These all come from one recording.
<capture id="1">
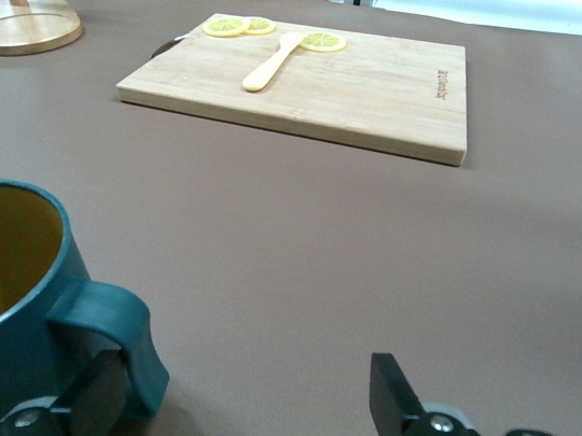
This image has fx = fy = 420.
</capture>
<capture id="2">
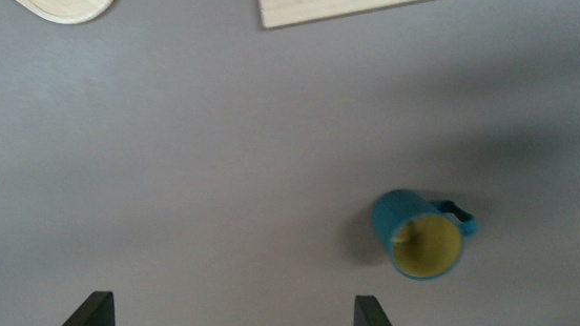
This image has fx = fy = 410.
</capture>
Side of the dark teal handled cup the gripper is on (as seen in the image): left
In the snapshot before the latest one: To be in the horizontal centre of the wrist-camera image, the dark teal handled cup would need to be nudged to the right.
